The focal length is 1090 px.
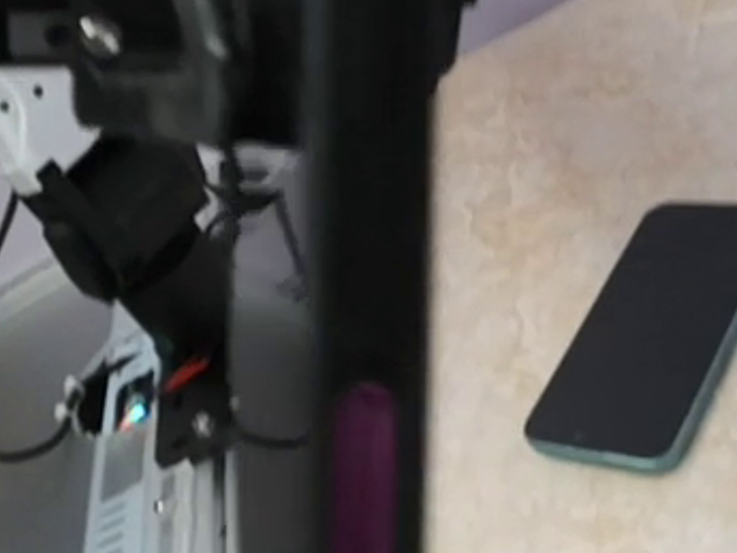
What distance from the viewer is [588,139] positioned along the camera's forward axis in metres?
0.594

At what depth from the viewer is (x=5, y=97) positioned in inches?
20.12

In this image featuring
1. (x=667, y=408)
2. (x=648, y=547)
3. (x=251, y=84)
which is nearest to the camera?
(x=251, y=84)

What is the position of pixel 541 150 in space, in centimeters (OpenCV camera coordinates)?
(9.8, -7.1, 61.0)

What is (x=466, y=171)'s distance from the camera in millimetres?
635

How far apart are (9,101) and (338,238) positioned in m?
0.465

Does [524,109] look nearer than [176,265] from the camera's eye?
No

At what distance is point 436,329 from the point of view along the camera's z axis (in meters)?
0.544

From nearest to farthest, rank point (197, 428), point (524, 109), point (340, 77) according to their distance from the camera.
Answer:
1. point (340, 77)
2. point (197, 428)
3. point (524, 109)

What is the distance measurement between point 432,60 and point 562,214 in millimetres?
478

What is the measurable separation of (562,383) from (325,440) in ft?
1.233

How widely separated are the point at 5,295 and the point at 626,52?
506 millimetres

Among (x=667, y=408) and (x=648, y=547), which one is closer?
(x=648, y=547)

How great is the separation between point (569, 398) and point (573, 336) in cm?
3.6

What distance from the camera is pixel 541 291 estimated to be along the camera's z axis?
0.523 m

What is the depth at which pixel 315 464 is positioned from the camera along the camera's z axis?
92 mm

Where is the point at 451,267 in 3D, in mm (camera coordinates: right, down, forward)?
(44, -4, 574)

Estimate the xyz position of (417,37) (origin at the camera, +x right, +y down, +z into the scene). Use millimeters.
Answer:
(4, -20, 88)

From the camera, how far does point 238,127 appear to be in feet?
0.420

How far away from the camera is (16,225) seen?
833 mm

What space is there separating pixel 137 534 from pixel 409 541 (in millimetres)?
478

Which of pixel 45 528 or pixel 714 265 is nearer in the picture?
pixel 714 265

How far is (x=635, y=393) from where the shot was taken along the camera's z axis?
0.431m
